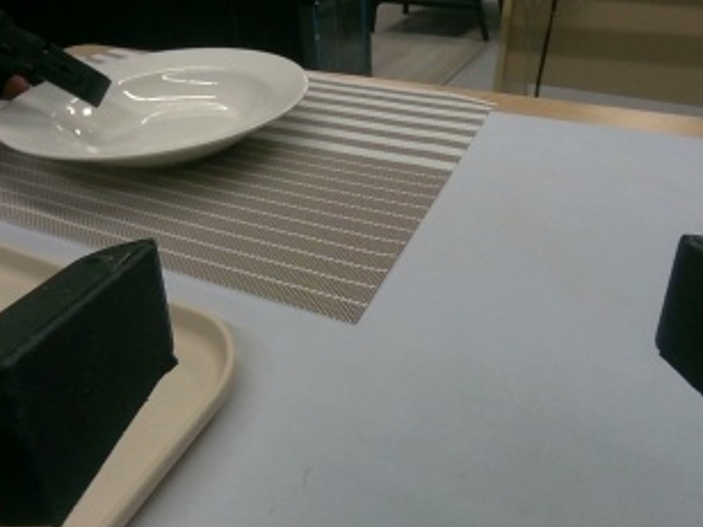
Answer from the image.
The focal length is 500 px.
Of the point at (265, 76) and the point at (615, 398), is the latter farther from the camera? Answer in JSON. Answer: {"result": false}
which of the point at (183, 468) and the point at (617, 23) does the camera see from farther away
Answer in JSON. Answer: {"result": "point at (617, 23)"}
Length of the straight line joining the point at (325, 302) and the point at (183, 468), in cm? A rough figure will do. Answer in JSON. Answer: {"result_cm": 9}
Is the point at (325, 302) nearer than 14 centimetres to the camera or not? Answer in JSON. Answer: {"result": false}
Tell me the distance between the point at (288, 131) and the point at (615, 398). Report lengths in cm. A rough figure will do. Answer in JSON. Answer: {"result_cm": 30}
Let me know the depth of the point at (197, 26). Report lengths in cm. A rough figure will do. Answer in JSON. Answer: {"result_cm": 128}
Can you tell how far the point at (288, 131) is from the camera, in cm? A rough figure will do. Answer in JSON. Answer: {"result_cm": 39}
